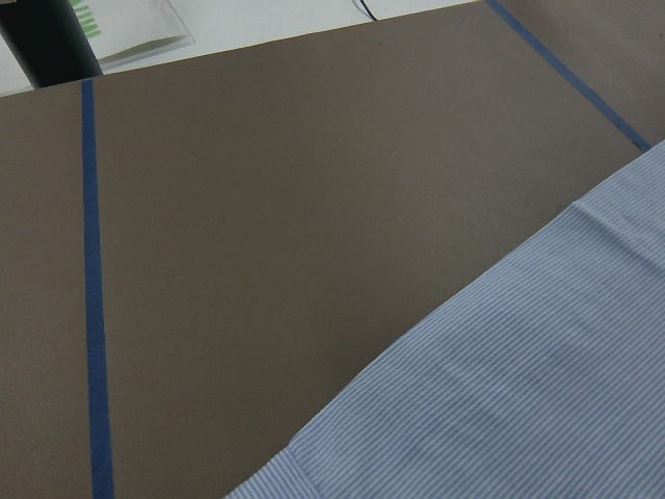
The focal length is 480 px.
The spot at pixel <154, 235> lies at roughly 12.8 inches from the camera.
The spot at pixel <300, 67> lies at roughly 17.1 inches from the camera.
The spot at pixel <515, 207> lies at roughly 13.0 inches from the camera.
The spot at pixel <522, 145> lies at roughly 14.5 inches from the camera.
